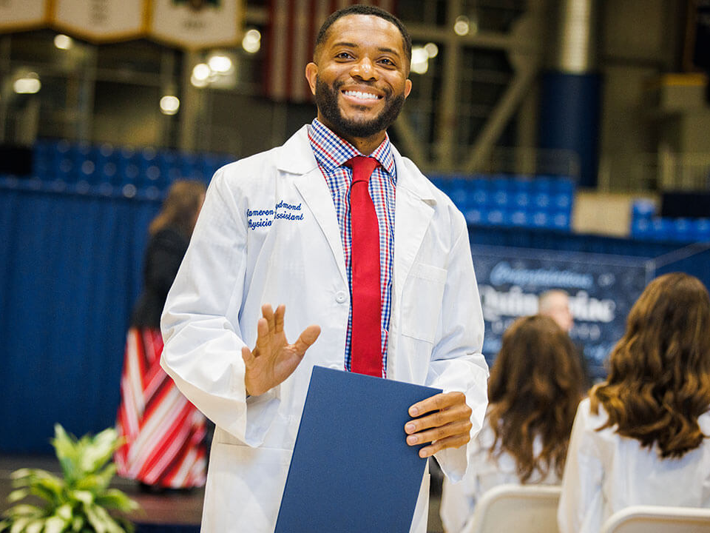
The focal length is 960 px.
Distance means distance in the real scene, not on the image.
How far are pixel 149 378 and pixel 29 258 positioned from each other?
2.64 metres

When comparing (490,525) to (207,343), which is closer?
(207,343)

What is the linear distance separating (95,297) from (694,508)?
534 cm

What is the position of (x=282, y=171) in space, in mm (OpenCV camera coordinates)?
(-121, -158, 1592)

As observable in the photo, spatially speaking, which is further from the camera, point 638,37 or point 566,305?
point 638,37

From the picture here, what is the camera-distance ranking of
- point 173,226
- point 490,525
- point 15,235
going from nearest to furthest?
point 490,525
point 173,226
point 15,235

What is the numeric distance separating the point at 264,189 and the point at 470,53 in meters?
16.8

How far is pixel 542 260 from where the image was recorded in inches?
304

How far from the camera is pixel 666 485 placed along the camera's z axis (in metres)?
2.69

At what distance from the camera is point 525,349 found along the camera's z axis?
3.16 m

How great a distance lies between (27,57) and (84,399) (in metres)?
9.88

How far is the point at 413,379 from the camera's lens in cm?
157

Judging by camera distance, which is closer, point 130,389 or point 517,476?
point 517,476

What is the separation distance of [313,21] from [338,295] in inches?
562

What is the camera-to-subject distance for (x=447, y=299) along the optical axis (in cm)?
167

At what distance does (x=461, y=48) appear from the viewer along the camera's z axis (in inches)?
695

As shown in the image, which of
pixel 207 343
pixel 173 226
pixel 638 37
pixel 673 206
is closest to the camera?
pixel 207 343

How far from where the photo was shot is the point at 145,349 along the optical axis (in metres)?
4.77

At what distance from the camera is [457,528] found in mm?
3202

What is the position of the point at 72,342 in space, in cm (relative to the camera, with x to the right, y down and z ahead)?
(-205, 55, 691)

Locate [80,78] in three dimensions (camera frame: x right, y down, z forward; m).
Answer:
(-4.46, -3.04, 15.41)

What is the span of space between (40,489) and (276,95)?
1235 centimetres

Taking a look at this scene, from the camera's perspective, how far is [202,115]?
1594 cm
